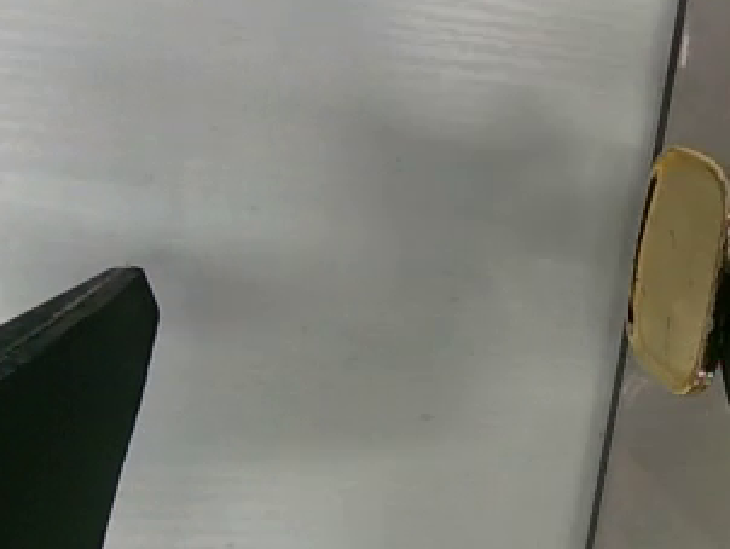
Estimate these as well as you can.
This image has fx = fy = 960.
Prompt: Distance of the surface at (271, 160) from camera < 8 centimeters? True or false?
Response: False.

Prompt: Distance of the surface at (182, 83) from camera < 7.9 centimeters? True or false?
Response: False.

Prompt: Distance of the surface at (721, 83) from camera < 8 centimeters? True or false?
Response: False.

